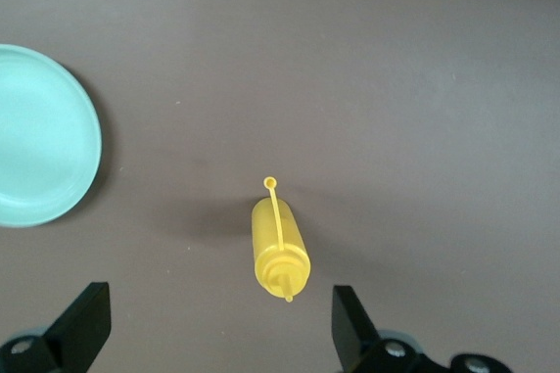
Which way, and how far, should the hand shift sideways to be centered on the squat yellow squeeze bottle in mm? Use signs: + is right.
37

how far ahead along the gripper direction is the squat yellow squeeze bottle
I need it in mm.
149

